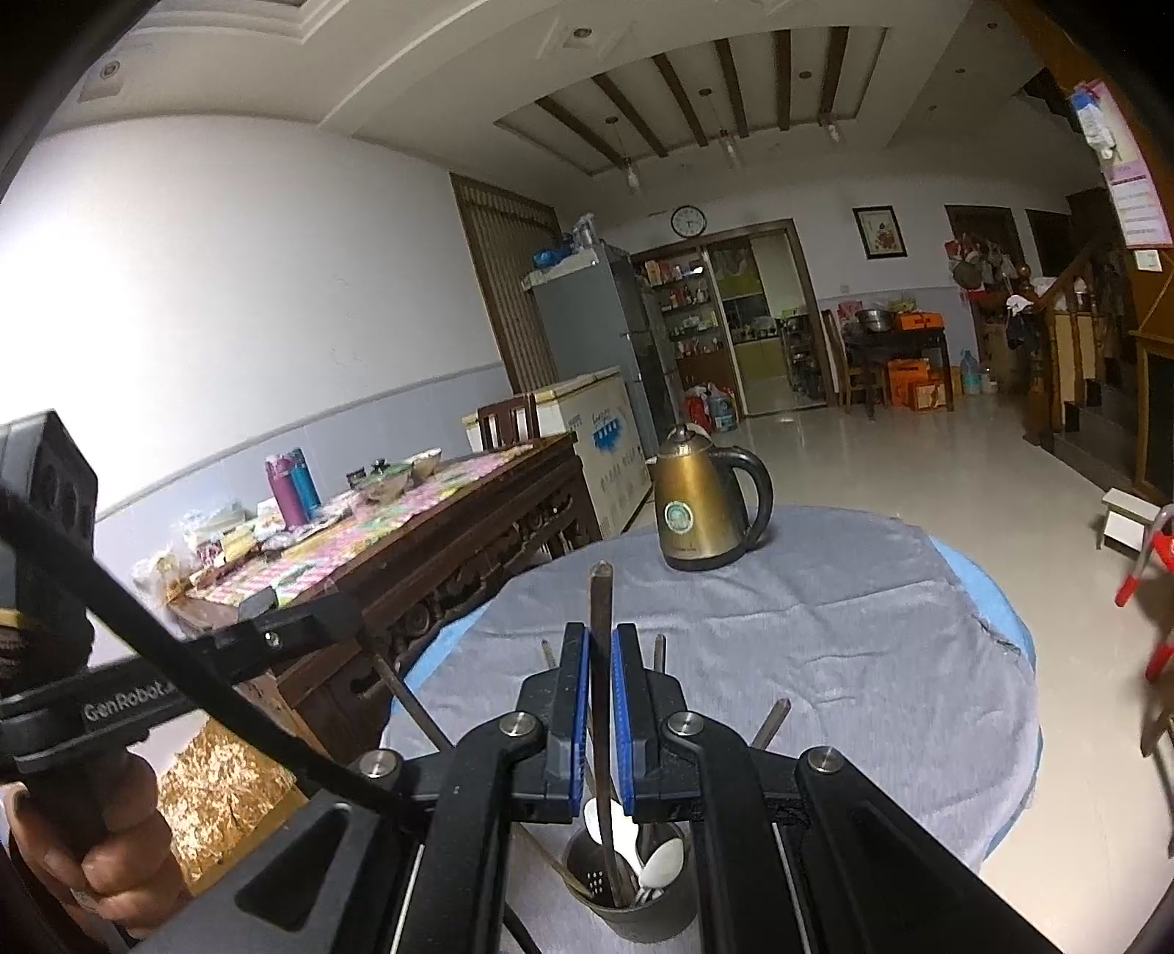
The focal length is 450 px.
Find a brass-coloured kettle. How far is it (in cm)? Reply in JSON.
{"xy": [703, 525], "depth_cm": 70.8}
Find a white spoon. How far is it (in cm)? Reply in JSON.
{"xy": [629, 856], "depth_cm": 23.4}
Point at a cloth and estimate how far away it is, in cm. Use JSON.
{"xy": [845, 617], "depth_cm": 50.3}
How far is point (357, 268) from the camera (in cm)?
168.2
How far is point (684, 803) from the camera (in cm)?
6.7
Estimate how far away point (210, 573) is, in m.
0.856
